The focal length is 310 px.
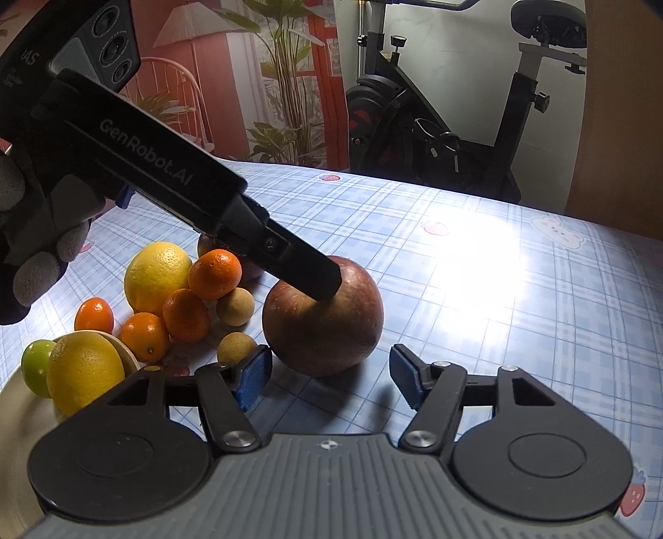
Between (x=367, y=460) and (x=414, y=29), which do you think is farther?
(x=414, y=29)

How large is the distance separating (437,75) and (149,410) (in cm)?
136.5

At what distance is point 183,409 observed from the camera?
0.146 m

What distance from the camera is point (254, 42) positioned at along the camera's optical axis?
72.6 centimetres

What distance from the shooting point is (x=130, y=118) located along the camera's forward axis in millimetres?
63

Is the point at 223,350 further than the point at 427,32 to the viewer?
No

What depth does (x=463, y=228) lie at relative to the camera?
0.295 metres

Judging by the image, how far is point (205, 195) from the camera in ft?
0.255

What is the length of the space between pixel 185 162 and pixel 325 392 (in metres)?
0.142

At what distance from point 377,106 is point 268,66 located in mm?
419

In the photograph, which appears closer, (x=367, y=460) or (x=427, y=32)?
(x=367, y=460)

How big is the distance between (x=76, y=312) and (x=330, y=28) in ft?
3.558

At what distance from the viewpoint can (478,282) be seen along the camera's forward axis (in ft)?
0.771

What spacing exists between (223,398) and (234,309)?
130 mm

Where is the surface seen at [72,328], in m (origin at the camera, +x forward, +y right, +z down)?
(0.218, -0.247, 0.048)

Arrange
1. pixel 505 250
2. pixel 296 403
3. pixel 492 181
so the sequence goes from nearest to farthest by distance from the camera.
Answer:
pixel 296 403
pixel 505 250
pixel 492 181

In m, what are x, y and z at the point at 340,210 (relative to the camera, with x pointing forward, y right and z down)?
(0.337, 0.010, -0.075)

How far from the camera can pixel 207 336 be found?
20.8cm

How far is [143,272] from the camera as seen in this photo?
197 millimetres

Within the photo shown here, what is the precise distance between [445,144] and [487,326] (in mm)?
647

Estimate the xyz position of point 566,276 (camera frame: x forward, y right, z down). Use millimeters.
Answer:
(228, 218, -2)

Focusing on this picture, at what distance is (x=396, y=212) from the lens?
32.6cm

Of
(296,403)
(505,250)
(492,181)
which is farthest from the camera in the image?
(492,181)
